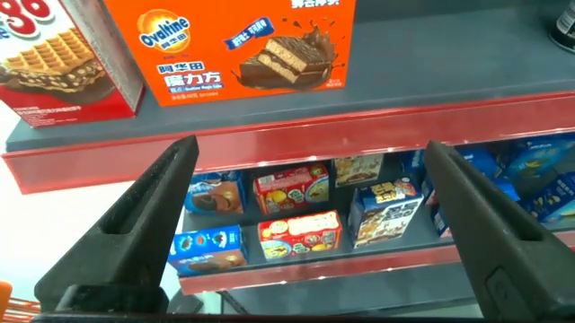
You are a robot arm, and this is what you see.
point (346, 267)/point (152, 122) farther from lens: Point (346, 267).
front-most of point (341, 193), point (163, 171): Point (163, 171).
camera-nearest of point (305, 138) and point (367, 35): Point (305, 138).
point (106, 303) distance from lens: 6.6 cm.
